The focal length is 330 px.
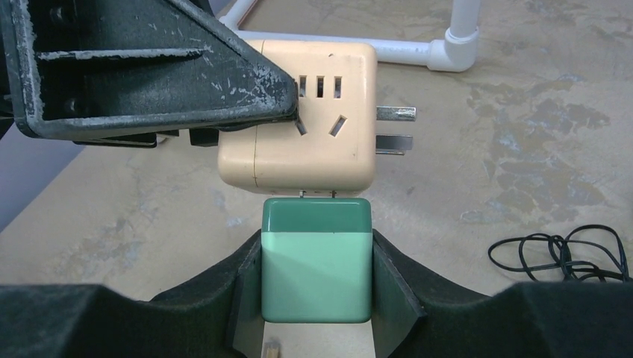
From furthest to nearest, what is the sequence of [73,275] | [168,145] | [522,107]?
1. [168,145]
2. [73,275]
3. [522,107]

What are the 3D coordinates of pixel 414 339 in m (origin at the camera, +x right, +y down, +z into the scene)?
(0.021, 0.035, 0.072)

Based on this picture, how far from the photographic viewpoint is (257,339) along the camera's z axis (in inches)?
4.58

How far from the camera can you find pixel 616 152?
0.285m

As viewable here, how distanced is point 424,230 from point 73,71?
274 millimetres

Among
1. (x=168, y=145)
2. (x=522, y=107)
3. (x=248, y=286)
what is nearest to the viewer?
(x=248, y=286)

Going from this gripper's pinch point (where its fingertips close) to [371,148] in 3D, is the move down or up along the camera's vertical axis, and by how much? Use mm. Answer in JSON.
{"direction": "up", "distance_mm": 38}

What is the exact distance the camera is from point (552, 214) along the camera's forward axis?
0.275 m

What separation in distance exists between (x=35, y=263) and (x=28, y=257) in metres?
0.019

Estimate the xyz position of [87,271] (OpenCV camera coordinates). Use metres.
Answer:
(-0.282, 0.105, 0.385)

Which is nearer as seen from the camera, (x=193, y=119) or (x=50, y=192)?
(x=193, y=119)

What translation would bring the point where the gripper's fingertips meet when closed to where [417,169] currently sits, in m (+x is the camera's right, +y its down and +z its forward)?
(0.099, -0.040, 0.182)

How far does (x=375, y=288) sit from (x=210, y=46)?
0.328 feet

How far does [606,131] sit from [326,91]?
31.9cm

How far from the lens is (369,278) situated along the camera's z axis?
0.115 meters

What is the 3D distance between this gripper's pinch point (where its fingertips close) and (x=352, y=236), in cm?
3.7

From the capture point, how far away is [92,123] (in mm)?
96

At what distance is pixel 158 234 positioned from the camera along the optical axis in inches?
15.01

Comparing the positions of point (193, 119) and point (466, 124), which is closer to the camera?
point (193, 119)

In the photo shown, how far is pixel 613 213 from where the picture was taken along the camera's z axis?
0.263m

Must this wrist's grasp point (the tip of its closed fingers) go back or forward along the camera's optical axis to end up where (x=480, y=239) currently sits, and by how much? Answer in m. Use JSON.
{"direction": "forward", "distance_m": 0.134}

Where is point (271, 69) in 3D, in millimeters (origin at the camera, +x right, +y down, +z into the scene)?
(-16, -35, 99)

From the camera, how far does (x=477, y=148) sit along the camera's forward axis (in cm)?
32.3

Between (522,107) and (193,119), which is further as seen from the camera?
(522,107)

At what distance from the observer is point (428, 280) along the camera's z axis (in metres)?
0.088

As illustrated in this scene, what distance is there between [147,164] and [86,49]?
379 millimetres

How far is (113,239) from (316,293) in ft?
1.260
